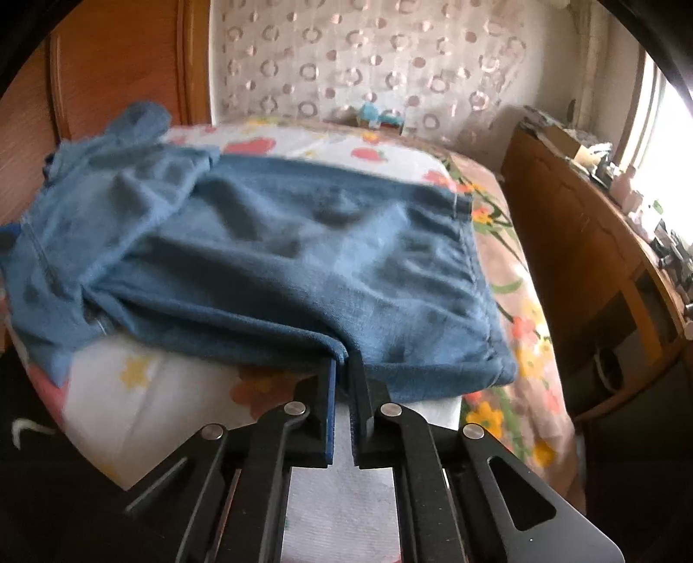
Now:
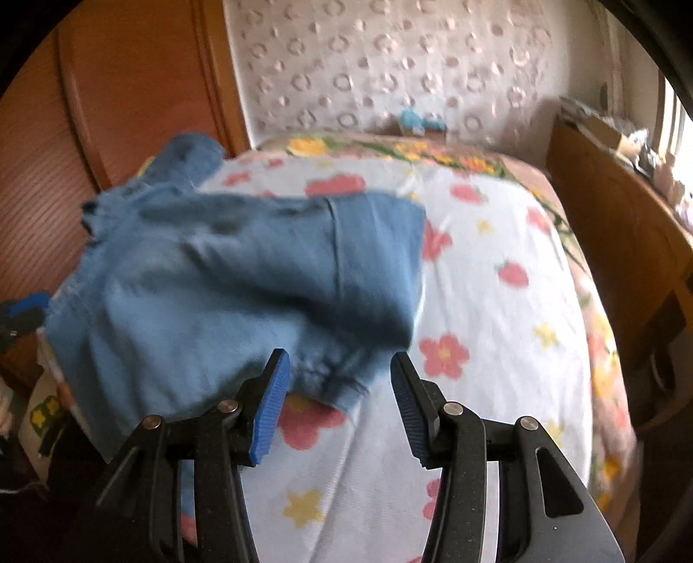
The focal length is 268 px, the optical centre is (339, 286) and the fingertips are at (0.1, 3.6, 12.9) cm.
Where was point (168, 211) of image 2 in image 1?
[108, 157]
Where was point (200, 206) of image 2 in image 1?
[131, 152]
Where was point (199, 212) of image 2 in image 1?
[130, 157]
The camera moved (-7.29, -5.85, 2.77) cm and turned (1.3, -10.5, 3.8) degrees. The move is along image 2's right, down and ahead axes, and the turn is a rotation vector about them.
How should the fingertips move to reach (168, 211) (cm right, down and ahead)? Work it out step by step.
In image 1: (108, 157)
Lens distortion: too large to triangulate
Depth by eye ≈ 25.0 cm
Right of the camera ≈ -19.3 cm
Down from the camera ≈ -8.5 cm
Offset = (right, down, depth) − fingertips = (-19.3, -8.5, 25.0) − (0.1, 3.6, 12.9) = (-19.4, -12.1, 12.1) cm
Is that point where the fingertips would close? no
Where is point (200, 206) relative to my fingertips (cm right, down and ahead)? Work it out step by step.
In image 1: (131, 152)
Lens distortion: too large to triangulate
Depth by eye ≈ 24.1 cm
Right of the camera ≈ -14.4 cm
Down from the camera ≈ -8.3 cm
Offset = (right, down, depth) − fingertips = (-14.4, -8.3, 24.1) − (0.1, 3.6, 12.9) = (-14.5, -11.9, 11.2) cm
Is that point where the fingertips would close? no
